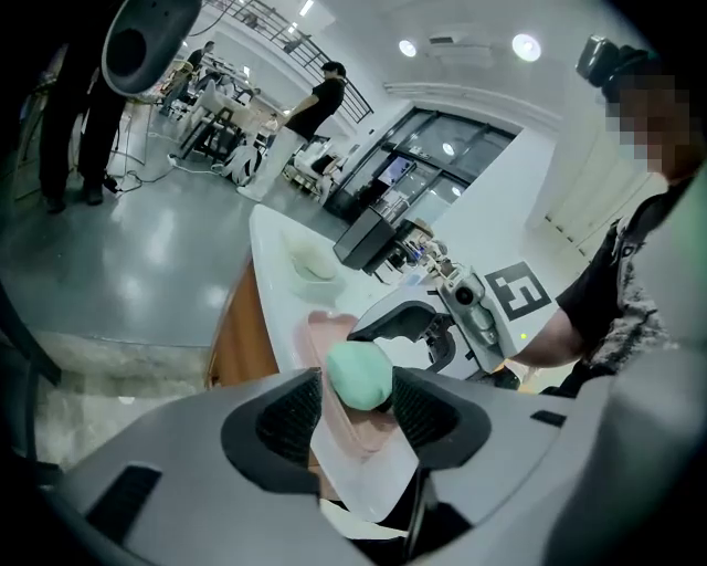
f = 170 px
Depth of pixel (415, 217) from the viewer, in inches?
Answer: Approximately 127.4 inches
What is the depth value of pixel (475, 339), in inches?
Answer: Approximately 5.3 inches
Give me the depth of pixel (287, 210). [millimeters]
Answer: Approximately 2004 millimeters
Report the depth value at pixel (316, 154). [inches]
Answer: Approximately 182.5 inches
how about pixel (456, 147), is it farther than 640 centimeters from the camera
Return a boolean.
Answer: False
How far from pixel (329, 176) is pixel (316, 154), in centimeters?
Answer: Approximately 159.2 centimeters
